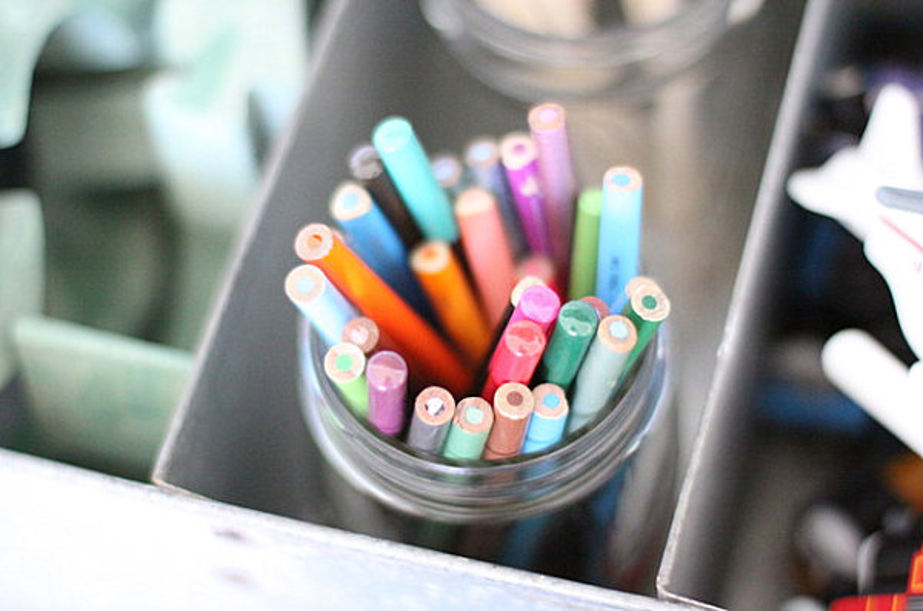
<question>Work out how far the light blue pencil at [619, 234] is from the glass jar at [519, 487]. (Unit: inches)</question>
<answer>2 inches</answer>
<question>What's the range from the camera to the light blue pencil at [619, 234]? (Unit: inches)</question>
<answer>12 inches</answer>
<question>Measure the colored pencil at [556, 176] to the surface at [251, 360], straight line. (Unit: inches)</question>
<answer>3 inches</answer>
